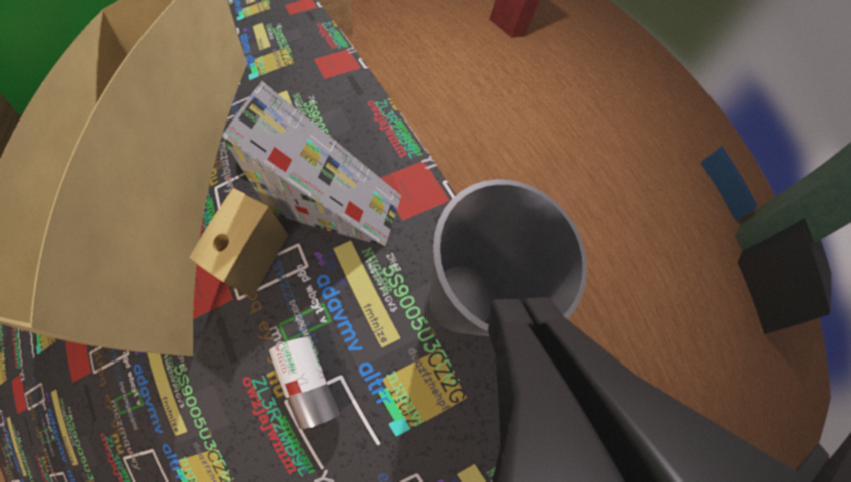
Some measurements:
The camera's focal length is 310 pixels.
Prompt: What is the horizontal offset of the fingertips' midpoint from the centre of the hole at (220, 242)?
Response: approx. 6.9 inches

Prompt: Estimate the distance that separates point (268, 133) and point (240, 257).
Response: approx. 3.5 inches

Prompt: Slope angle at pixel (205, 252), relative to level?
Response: approx. 0 degrees

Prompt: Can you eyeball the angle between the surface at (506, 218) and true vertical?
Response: approx. 7 degrees

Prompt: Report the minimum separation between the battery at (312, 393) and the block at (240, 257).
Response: approx. 2.0 inches

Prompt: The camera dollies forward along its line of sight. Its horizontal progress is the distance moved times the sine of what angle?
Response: approx. 23 degrees

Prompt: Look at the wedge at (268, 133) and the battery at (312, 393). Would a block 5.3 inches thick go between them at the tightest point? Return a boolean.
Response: false

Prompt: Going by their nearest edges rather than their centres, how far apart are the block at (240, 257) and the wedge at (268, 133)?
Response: approx. 0.4 inches

